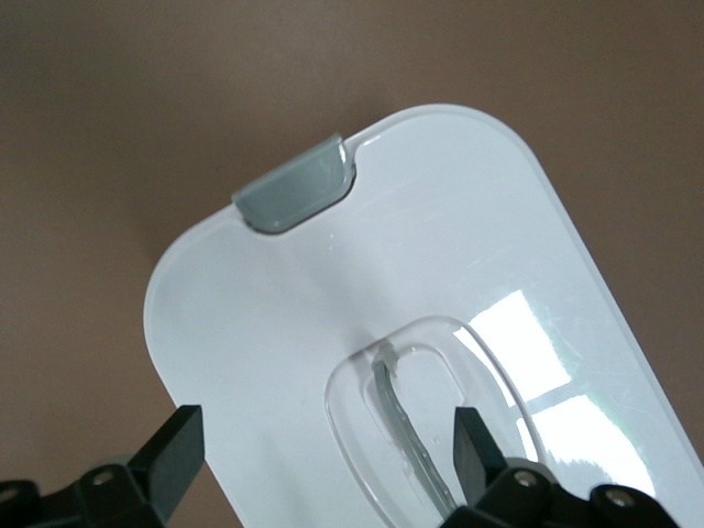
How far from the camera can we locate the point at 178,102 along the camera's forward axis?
0.374 meters

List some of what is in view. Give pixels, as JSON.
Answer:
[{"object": "clear recessed handle", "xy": [422, 424]}]

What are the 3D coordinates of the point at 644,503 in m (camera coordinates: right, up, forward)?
(0.064, -0.052, 0.093)

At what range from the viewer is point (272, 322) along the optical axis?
22.7 centimetres

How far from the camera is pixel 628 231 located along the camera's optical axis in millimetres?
369

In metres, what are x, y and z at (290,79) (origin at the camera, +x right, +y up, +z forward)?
(-0.056, 0.165, 0.371)

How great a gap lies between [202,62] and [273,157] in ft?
0.343

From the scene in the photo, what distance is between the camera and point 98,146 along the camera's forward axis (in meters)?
0.377

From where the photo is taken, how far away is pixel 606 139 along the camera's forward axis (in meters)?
0.366

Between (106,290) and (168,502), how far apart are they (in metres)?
0.313

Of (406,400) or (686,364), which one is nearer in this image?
(406,400)

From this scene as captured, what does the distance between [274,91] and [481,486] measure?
35.0 centimetres

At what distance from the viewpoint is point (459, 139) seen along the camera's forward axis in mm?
218

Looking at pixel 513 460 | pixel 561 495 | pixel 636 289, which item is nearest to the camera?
pixel 561 495

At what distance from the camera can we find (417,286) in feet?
0.735

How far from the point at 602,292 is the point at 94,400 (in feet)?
1.371

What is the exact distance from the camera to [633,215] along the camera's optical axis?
0.368 meters
